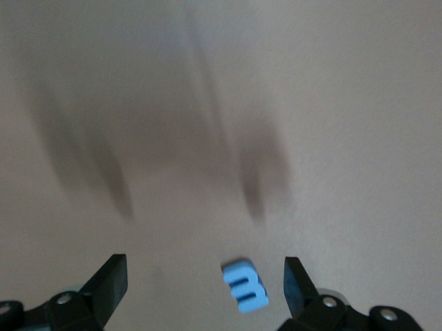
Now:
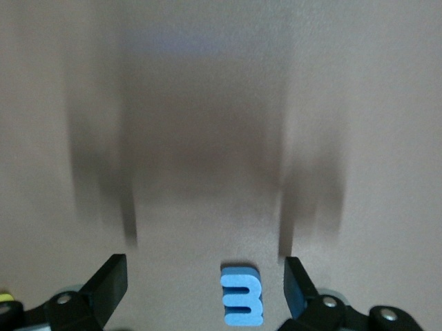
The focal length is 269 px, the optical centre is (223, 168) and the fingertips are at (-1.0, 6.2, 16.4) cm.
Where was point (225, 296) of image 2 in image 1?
[232, 290]
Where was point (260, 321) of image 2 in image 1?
[266, 301]
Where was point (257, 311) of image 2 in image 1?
[261, 293]
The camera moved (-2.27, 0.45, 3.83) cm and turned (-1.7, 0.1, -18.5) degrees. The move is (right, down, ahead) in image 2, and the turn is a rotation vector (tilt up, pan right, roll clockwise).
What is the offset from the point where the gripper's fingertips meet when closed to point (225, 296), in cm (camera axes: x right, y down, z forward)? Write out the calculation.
Match in image 1: (232, 290)
Lens distortion: small
With the camera's turn undone = (232, 290) rotated by (1.7, -0.1, 18.5) degrees = (194, 277)
Disparity in x = 194 - 225 = -31 px
Pixels from centre = 194 - 223 = -29 px
Depth = (focal length * move right - pixels from centre * move ahead) / disparity = (269 * (-2.27) - (-29) * 3.83) / (-31) = (-610.63 - (-111.07)) / (-31) = -499.56 / (-31) = 16.1 cm
Right of the camera = (x - centre x) * depth / focal length = (225 - 223) * 16.1 / 269 = 0.1 cm
Down from the camera = (y - centre y) * depth / focal length = (296 - 168) * 16.1 / 269 = 7.7 cm
Offset = (right, down, depth) - fingertips = (0.1, 7.7, 16.1) - (-1.0, 6.2, 16.4) = (1.1, 1.5, -0.3) cm
Between the fingers? maybe
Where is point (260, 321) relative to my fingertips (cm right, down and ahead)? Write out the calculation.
Match in image 1: (266, 301)
Lens distortion: small
With the camera's turn undone = (266, 301) rotated by (1.7, -0.1, 18.5) degrees = (222, 298)
Disparity in x = 222 - 260 = -38 px
Pixels from centre = 222 - 223 = -1 px
Depth = (focal length * move right - pixels from centre * move ahead) / disparity = (269 * (-2.27) - (-1) * 3.83) / (-38) = (-610.63 - (-3.83)) / (-38) = -606.8 / (-38) = 16.0 cm
Right of the camera = (x - centre x) * depth / focal length = (260 - 223) * 16.0 / 269 = 2.2 cm
Down from the camera = (y - centre y) * depth / focal length = (321 - 168) * 16.0 / 269 = 9.1 cm
Offset = (right, down, depth) - fingertips = (2.2, 9.1, 16.0) - (-1.0, 6.2, 16.4) = (3.2, 2.9, -0.4) cm
Between the fingers? no
